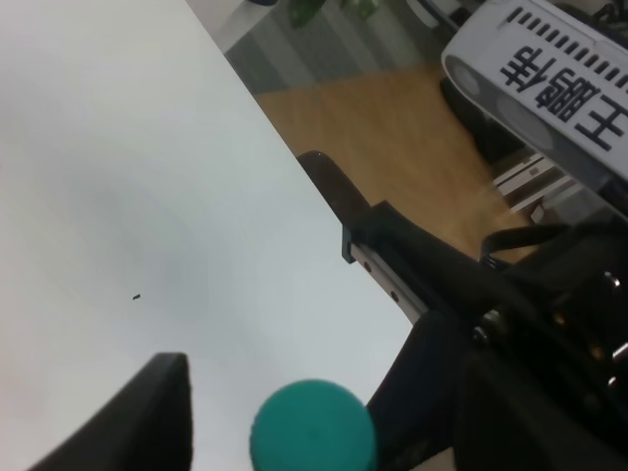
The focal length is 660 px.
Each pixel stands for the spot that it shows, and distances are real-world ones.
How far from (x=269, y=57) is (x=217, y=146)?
1.872m

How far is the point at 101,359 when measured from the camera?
16.78 inches

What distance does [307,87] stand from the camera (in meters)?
2.541

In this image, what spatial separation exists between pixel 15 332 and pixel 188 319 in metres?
0.127

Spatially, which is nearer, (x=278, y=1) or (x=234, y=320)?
(x=234, y=320)

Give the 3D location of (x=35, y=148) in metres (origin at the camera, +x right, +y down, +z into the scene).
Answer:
(-0.200, -0.063, 0.474)

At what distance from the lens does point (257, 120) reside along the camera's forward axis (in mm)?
677

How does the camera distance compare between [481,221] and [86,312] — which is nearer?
[86,312]

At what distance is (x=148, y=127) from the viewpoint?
0.563 metres

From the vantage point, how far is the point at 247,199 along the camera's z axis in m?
0.603

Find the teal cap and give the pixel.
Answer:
(314,434)

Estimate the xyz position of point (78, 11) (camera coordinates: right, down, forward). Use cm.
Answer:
(-20.6, -19.6, 57.8)

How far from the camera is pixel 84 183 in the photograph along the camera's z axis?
488 mm

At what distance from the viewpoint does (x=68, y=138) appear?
1.636ft

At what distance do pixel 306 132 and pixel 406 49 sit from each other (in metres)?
1.256

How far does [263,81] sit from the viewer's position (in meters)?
2.299

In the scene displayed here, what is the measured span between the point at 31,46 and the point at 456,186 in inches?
105.08
